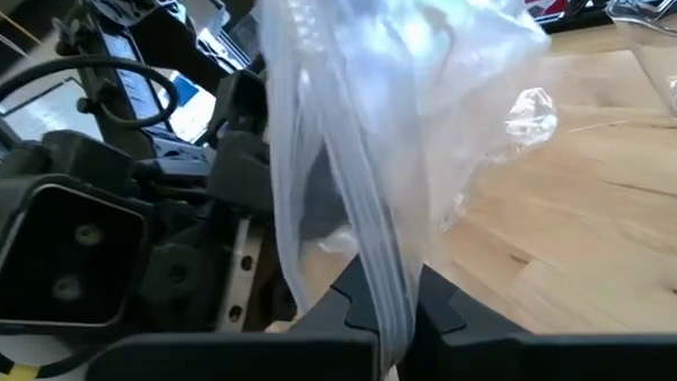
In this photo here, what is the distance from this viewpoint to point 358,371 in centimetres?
3.6

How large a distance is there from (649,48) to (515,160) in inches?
6.88

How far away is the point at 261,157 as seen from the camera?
14.5cm

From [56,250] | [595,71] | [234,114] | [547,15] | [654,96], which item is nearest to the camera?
[56,250]

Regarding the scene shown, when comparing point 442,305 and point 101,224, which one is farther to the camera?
point 101,224

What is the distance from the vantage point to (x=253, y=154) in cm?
14.3

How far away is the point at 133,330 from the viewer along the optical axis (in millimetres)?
138

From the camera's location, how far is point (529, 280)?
288 mm

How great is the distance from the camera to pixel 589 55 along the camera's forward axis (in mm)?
437

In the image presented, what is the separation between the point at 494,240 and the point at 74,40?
0.40m

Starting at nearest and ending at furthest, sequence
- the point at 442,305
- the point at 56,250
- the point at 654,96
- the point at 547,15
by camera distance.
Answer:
the point at 442,305, the point at 56,250, the point at 654,96, the point at 547,15

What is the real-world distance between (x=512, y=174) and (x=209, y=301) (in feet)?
1.12

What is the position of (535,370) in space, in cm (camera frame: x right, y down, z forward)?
(1.9, 1.8, 3.5)

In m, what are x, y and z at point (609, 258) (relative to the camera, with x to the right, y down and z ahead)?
(0.194, 0.049, 0.256)

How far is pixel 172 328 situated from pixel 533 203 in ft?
1.05

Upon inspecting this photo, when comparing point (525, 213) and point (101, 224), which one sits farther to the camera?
point (525, 213)

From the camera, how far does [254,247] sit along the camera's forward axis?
15.5 cm

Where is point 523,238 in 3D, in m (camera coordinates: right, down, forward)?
(0.164, 0.042, 0.319)

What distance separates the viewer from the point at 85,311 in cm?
12.8

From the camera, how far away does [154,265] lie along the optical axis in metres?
0.14

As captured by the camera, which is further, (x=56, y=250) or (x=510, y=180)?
(x=510, y=180)

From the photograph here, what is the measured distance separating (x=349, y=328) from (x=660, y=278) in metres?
0.26

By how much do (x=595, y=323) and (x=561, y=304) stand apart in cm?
2.6
